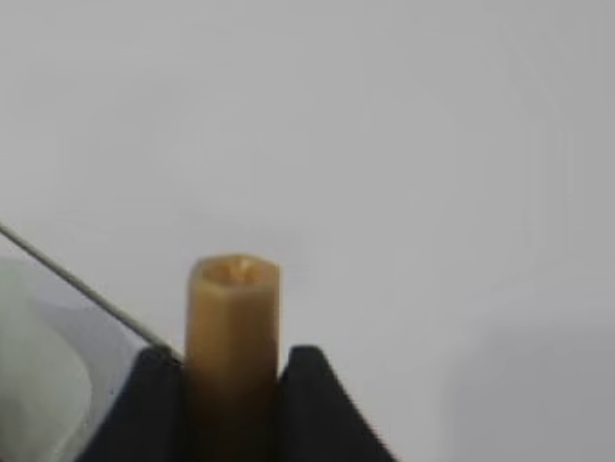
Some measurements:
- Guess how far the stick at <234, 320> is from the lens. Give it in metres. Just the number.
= 0.103
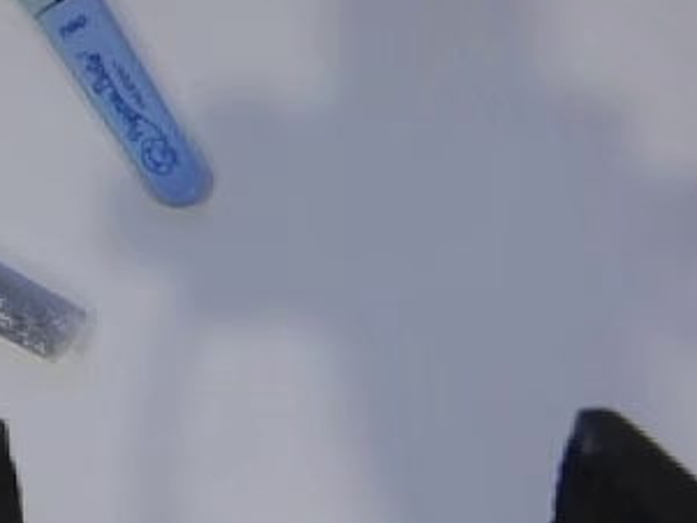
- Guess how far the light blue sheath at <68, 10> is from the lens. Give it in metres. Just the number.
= 0.315
